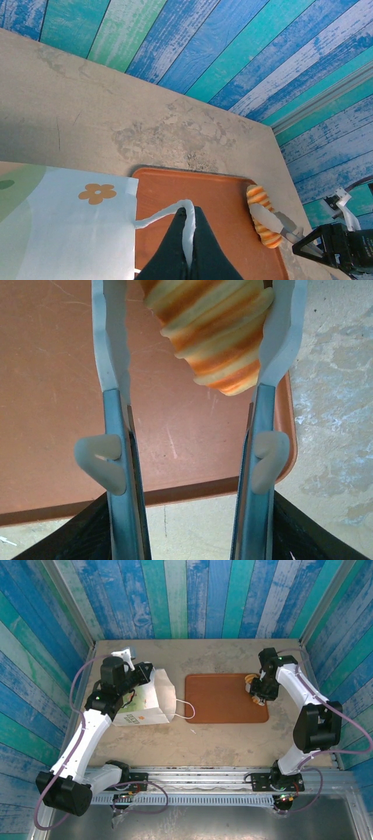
**How much distance separates the camera from the ridged golden roll near (x=212, y=343)? Tell me briefly.**
4.8 inches.

**The brown tray near (x=53, y=396): offset from the fingertips, in the hand frame? Reply in plain English.**
4.6 inches to the left, 0.0 inches up and 4.3 inches forward, gripper frame.

**In the wrist camera image, what side-to-side and up-down translation aligns the tool tip with the ridged golden roll near (x=212, y=343)? Answer in a sentence.**
The move is 0.5 inches to the right and 2.0 inches up.

